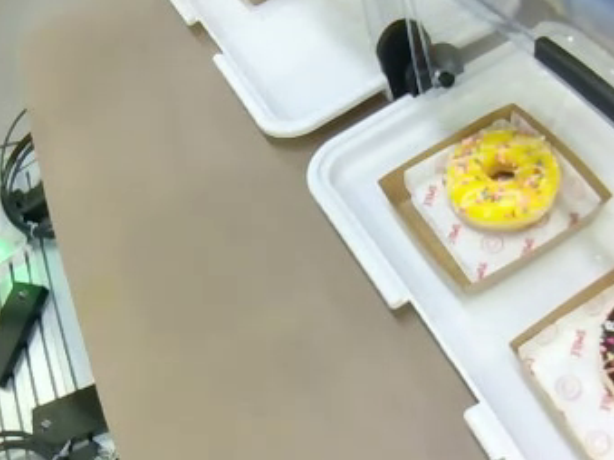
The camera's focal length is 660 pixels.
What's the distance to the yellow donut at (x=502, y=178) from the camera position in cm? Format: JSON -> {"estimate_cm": 51.5}
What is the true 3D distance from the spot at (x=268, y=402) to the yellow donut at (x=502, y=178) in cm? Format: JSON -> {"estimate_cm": 25.8}
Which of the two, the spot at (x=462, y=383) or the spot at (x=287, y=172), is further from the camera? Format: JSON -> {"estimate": "spot at (x=287, y=172)"}
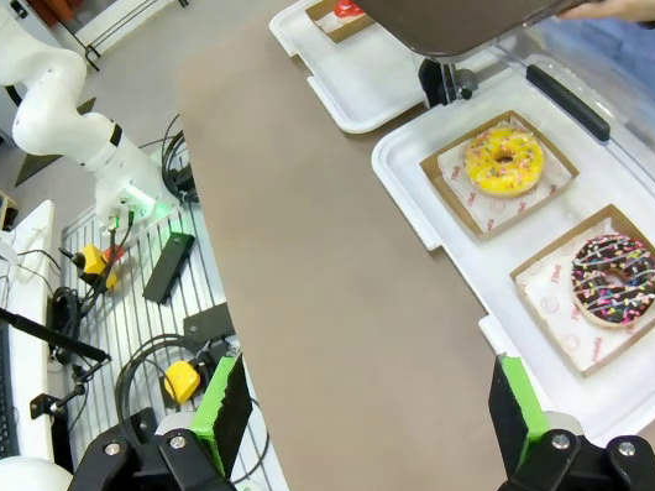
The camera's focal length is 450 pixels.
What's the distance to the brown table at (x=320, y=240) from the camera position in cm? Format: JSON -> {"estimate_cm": 57.0}
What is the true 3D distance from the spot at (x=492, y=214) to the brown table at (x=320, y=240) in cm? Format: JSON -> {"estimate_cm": 21.5}
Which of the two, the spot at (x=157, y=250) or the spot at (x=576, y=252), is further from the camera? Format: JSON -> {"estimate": "spot at (x=157, y=250)"}
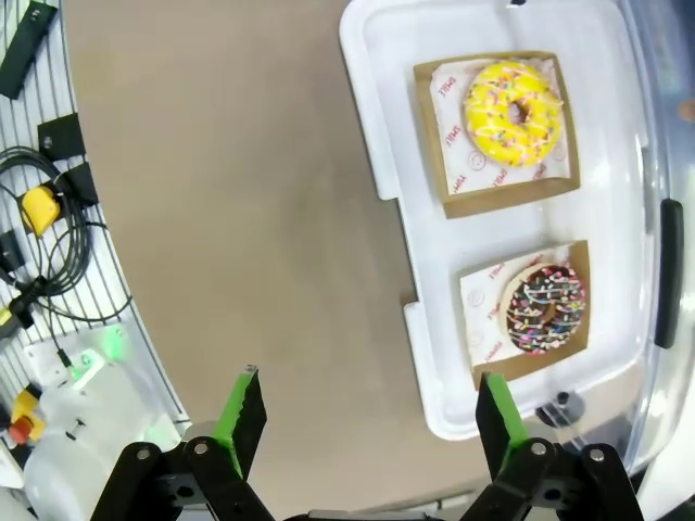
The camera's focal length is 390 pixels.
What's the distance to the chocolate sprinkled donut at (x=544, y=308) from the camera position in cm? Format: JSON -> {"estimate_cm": 34.9}
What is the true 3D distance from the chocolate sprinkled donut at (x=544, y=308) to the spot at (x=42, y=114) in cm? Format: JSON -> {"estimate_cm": 67.6}
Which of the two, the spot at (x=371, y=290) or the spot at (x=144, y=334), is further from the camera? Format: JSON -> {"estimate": "spot at (x=144, y=334)"}
